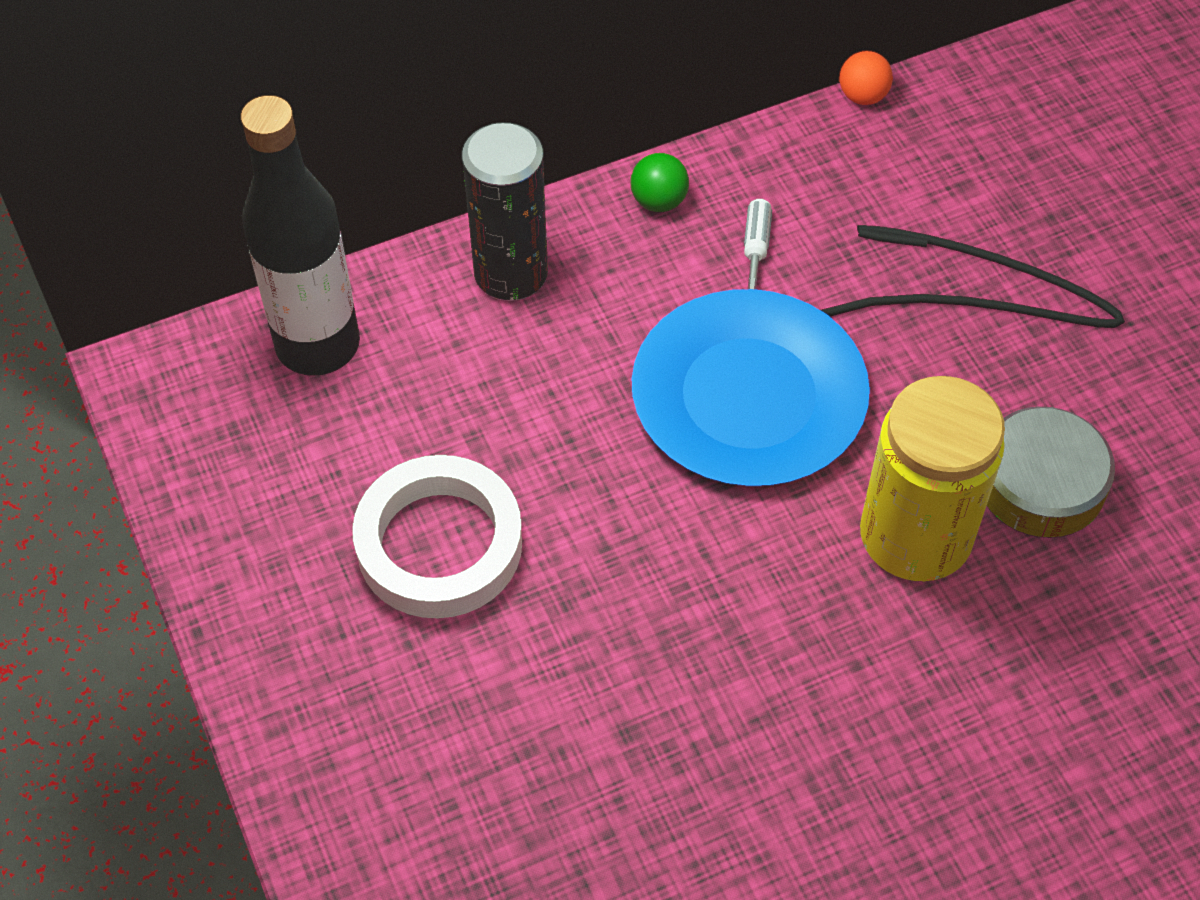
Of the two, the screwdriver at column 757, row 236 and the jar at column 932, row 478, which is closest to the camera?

the jar

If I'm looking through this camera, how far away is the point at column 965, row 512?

1.14 metres

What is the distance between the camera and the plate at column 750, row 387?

1.29 metres

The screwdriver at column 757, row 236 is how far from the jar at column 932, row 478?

0.30 metres

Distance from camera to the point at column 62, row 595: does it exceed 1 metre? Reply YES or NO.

YES

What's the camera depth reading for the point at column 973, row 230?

1.37 metres

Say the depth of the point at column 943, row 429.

1.11 metres

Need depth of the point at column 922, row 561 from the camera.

1.19 metres

